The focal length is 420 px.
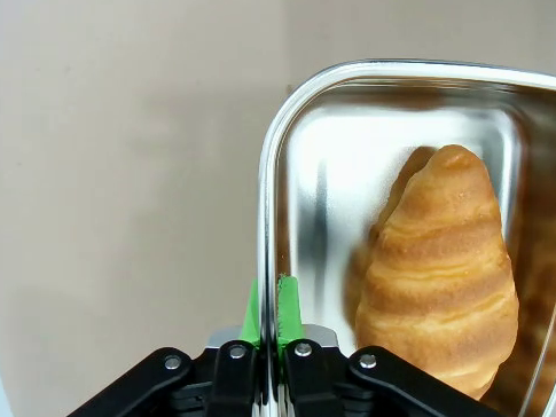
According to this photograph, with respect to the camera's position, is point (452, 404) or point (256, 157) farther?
point (256, 157)

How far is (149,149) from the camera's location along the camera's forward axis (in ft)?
1.063

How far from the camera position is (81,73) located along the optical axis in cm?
31.6

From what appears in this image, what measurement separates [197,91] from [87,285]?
19.7 centimetres

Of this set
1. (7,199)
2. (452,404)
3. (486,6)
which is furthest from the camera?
(7,199)

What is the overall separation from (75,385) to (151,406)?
1.134 feet

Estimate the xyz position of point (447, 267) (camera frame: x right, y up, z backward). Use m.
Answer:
(0.073, -0.026, -0.169)

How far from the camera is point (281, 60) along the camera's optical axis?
309 millimetres

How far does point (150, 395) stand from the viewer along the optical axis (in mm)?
95

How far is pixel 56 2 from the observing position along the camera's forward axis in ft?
1.004

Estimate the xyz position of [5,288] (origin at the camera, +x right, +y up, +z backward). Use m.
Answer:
(-0.273, -0.081, -0.350)

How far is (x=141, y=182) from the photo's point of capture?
12.93 inches

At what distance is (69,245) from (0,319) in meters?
0.133

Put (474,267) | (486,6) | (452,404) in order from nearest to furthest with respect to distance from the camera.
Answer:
(452,404)
(474,267)
(486,6)

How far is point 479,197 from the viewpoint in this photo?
16.9 centimetres

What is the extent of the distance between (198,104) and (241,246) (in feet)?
0.387

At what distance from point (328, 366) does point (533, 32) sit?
0.344 metres

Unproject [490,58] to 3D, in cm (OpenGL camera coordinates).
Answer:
(17.6, 12.4, -30.0)

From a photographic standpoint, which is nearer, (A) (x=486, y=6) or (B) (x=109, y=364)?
(A) (x=486, y=6)

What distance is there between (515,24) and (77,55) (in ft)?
1.246

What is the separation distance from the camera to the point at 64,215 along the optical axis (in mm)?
335

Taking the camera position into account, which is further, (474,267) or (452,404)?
(474,267)

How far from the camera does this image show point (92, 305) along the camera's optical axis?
1.142 ft
